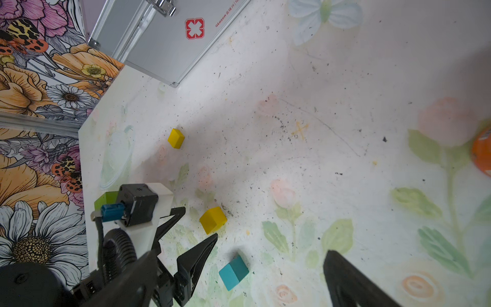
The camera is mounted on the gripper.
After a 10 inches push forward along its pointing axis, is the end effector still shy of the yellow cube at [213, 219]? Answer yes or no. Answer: No
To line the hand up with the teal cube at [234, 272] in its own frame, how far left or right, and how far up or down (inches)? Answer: 0.3 left, then 6.7 down
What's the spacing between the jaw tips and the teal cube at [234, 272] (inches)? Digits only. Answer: 7.8
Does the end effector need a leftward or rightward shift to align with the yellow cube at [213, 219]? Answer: left
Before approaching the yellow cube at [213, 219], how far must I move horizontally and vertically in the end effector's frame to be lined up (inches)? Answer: 1.7 left, then 4.8 down
